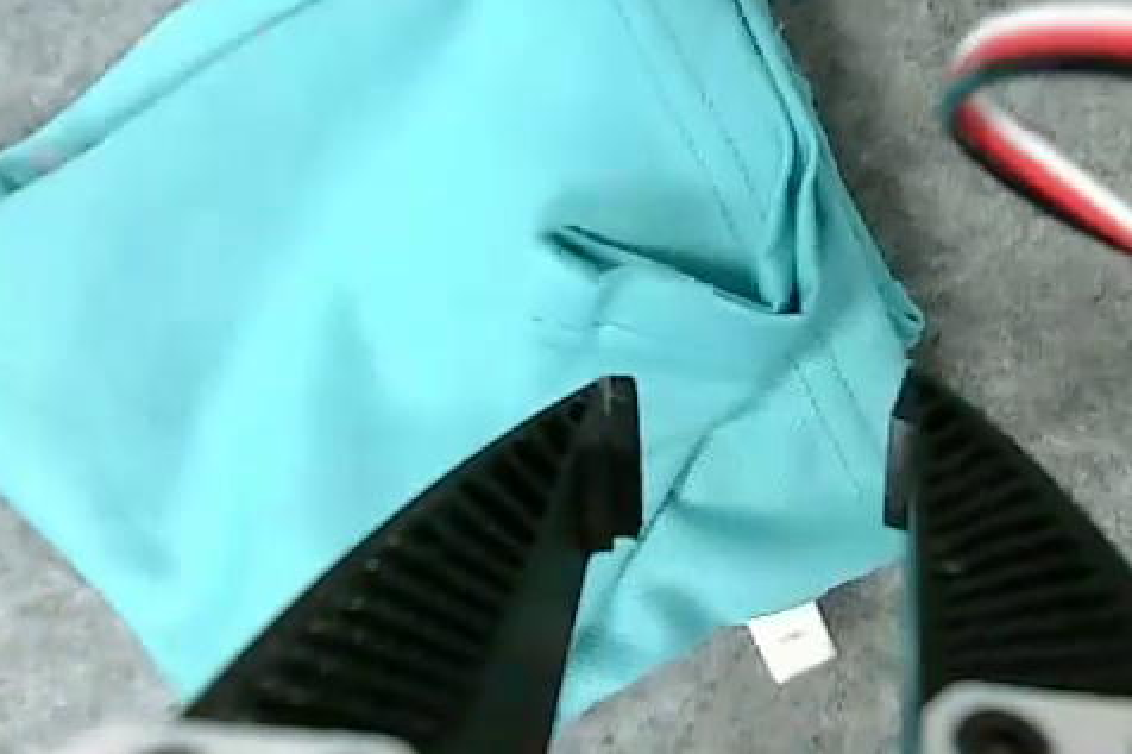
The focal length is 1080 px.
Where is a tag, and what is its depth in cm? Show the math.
Position in the image: (788, 648)
Edges: (762, 654), (826, 623)
Apparent size = √((826 - 762)² + (654 - 623)²) = 71 px
Real size ≈ 1.5 cm
Distance from the camera = focal length · real size / apparent size = 1080 · 1.5 / 71 = 22.8 cm
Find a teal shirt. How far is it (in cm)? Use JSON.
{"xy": [426, 269], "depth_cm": 21.0}
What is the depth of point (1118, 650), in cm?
8.6
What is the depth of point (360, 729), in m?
0.08
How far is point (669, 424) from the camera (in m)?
0.21
